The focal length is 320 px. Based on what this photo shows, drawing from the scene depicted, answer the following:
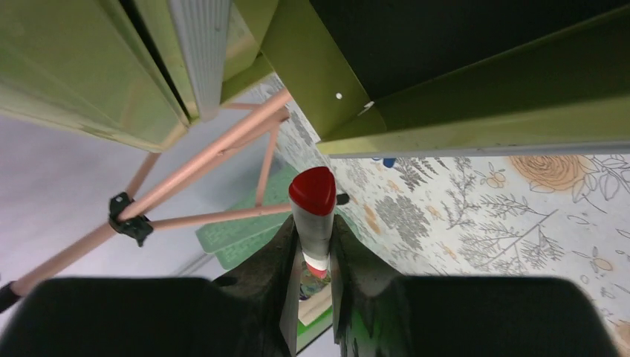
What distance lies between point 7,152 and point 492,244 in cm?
65.5

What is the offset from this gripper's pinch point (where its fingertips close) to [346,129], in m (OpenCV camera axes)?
(0.021, -0.057, 0.083)

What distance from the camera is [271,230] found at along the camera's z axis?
2.520ft

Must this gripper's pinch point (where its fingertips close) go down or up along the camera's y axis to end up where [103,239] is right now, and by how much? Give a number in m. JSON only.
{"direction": "down", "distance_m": 0.051}

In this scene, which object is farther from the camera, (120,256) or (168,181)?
(120,256)

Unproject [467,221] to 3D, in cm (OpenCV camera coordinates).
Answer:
(13.4, 3.5, 28.7)

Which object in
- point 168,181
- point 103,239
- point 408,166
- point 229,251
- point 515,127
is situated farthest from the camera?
point 229,251

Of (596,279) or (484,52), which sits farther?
(596,279)

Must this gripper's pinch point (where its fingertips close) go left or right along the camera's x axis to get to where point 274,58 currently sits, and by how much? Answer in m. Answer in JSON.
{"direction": "left", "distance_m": 0.031}

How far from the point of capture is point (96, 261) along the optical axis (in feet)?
2.424

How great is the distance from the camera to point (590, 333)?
0.030 metres

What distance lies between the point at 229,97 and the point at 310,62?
65 millimetres

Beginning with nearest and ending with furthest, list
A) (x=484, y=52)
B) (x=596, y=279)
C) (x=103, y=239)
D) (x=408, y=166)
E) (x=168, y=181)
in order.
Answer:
(x=484, y=52) → (x=596, y=279) → (x=408, y=166) → (x=168, y=181) → (x=103, y=239)

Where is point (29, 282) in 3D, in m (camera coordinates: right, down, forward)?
(-0.321, 0.112, 0.354)

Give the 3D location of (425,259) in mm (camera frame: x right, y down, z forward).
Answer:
(145, 105, 434)

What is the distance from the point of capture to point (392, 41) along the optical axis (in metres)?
0.200

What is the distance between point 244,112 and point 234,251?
1.070 feet

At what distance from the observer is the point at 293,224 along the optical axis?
0.125 meters

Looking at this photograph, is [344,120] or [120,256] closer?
[344,120]

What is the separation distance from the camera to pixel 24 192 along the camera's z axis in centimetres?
52.9

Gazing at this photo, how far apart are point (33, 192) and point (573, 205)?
2.367 ft

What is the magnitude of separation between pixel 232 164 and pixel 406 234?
1.673ft

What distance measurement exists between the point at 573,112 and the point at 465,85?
8.7 cm

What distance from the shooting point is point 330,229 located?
11.4 centimetres

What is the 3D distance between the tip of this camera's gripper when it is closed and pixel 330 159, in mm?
365

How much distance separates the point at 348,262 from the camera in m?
0.088

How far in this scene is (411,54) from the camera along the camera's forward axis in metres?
0.196
